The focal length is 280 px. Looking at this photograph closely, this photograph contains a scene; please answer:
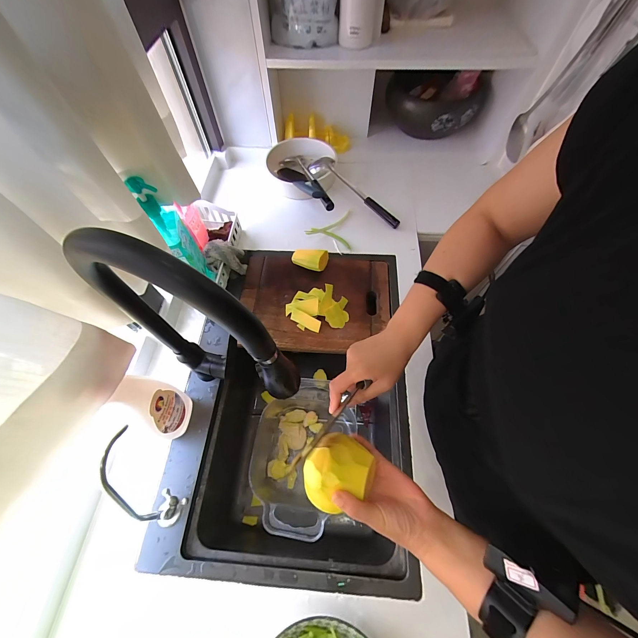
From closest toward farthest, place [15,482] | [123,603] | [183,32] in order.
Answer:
[15,482], [123,603], [183,32]

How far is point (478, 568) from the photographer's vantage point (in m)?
0.293

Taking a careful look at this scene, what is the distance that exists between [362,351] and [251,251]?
505 millimetres

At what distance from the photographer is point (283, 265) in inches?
28.65

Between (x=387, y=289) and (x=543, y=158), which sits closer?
(x=543, y=158)

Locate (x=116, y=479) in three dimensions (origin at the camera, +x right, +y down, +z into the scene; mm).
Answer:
(-360, 285, 496)

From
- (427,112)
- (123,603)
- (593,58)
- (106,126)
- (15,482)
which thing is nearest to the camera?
(15,482)

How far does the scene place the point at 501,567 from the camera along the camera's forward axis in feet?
0.884

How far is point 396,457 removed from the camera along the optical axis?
525mm

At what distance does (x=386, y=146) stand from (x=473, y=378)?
0.938m

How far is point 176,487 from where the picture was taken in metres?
0.501

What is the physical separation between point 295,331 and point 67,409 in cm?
41.0

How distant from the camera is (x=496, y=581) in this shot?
0.281 meters

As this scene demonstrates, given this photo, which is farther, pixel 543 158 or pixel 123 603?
pixel 123 603

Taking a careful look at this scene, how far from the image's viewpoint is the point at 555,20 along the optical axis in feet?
2.119

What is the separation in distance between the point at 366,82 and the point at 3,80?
0.810m

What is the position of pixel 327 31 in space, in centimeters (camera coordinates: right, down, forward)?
(2.2, -74.5, 72.3)

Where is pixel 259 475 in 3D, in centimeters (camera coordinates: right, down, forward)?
(-14.2, 37.1, 66.3)

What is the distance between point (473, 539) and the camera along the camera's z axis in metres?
0.317

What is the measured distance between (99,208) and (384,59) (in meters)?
0.770

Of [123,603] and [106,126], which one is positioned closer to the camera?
[106,126]

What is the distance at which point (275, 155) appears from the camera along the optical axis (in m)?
0.886

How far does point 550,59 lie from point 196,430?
1198 millimetres
